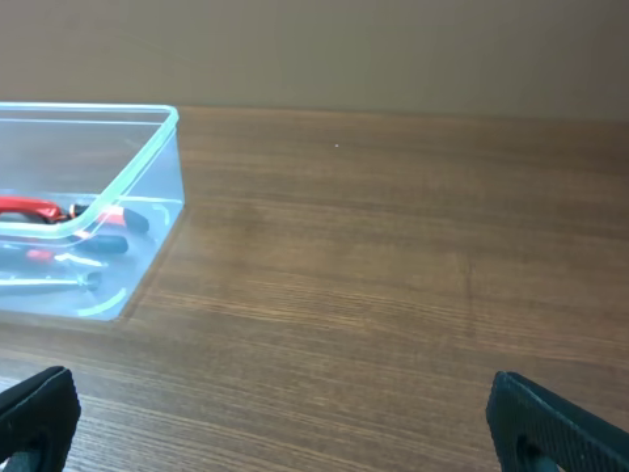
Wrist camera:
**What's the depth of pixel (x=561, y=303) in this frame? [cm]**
Somewhere near 32.9 cm.

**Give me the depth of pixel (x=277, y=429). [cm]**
Pixel (x=277, y=429) sits about 25.0 cm away.

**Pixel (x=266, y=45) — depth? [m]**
The camera is 0.572 m from pixel (x=266, y=45).

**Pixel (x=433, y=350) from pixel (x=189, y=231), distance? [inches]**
9.4 in

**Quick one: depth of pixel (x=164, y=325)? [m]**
Depth: 0.307 m.

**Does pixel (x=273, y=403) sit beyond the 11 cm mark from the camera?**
yes

